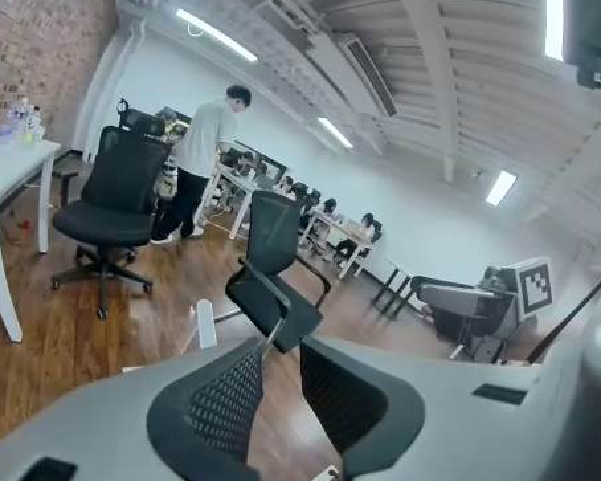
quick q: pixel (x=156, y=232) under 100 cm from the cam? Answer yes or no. No
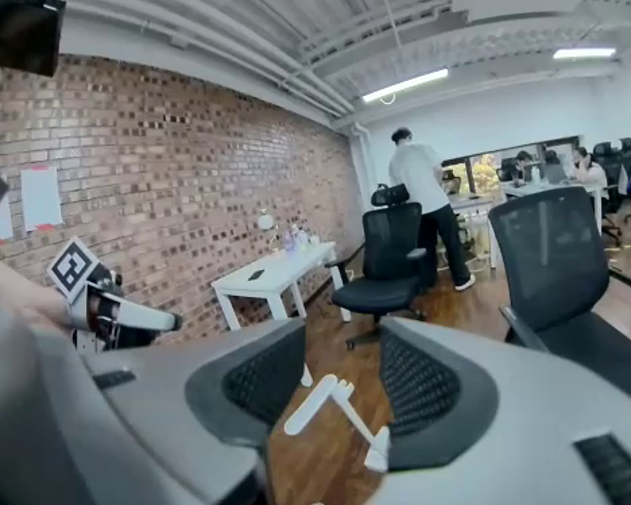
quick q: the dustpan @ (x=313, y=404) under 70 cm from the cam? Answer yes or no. Yes
